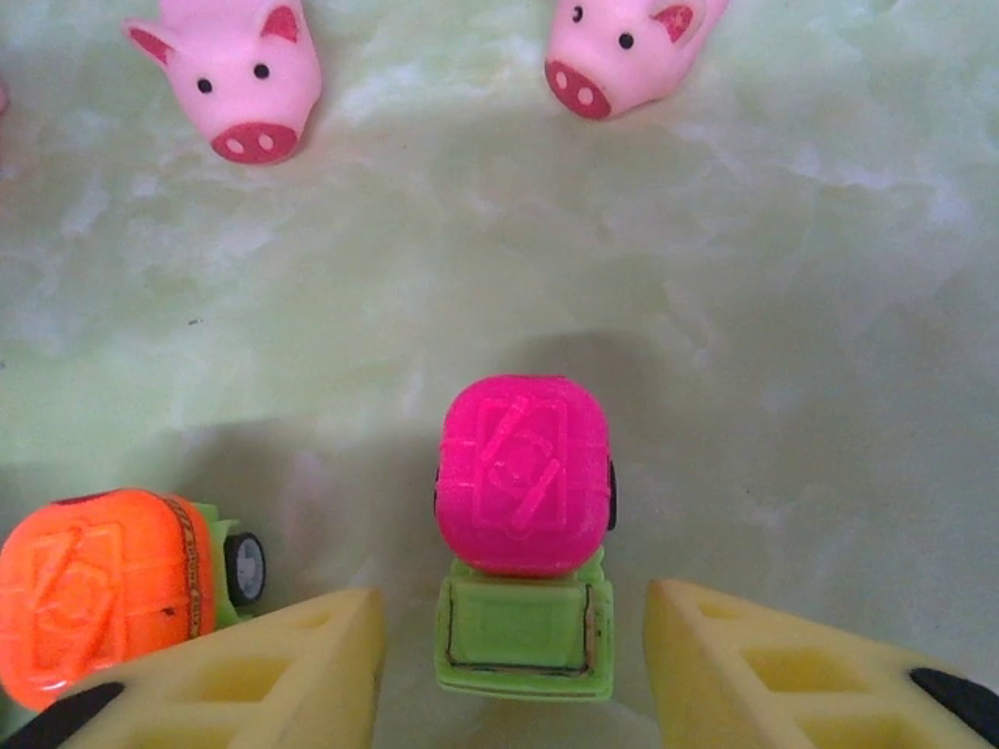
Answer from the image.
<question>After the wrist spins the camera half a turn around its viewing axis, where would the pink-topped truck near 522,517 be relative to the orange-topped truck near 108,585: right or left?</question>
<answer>left</answer>
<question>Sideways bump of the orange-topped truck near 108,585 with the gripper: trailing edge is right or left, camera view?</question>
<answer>right</answer>
